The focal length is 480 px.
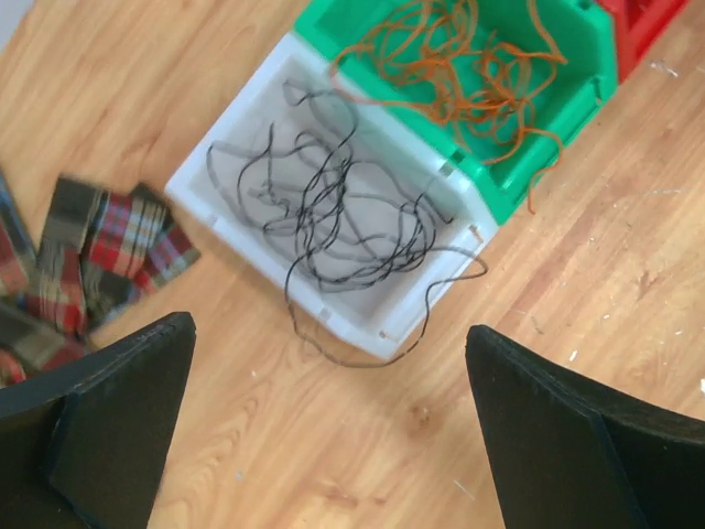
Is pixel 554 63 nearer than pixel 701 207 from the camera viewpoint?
Yes

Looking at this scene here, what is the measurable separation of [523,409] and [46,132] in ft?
1.296

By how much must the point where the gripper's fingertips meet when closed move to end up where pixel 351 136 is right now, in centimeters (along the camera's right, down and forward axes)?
(0.7, -11.0, 18.7)

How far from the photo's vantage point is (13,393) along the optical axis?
0.080m

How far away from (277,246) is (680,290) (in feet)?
0.997

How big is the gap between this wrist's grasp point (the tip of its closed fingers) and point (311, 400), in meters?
0.235

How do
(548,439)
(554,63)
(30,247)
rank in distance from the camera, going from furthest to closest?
1. (30,247)
2. (554,63)
3. (548,439)

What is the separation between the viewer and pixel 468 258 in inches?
12.91

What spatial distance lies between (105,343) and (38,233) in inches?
3.95

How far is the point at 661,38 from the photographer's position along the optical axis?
0.357 metres

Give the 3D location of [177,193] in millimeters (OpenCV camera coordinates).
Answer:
(-105, -43, 281)

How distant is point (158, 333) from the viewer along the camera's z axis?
0.397 ft

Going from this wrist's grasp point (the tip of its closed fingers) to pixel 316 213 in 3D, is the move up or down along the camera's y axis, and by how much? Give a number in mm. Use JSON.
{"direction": "up", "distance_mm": 58}

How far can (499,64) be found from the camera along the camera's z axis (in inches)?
13.57

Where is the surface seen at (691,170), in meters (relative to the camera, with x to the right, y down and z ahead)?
(0.249, -0.069, 0.361)

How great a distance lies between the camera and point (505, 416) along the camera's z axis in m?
0.115

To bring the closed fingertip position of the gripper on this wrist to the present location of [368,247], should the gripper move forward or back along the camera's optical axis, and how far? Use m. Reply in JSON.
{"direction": "forward", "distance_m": 0.210}

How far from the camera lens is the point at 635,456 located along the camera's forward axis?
0.222ft

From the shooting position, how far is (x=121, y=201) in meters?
0.348

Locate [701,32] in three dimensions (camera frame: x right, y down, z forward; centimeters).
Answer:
(25.3, -16.9, 35.7)

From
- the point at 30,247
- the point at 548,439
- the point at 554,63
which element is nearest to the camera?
the point at 548,439

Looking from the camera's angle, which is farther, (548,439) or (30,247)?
(30,247)

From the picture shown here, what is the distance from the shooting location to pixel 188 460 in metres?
0.368

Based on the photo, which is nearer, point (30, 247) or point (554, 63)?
point (554, 63)

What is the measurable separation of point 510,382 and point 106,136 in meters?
0.356

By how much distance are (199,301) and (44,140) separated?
174 mm

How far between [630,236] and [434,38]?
20.6 centimetres
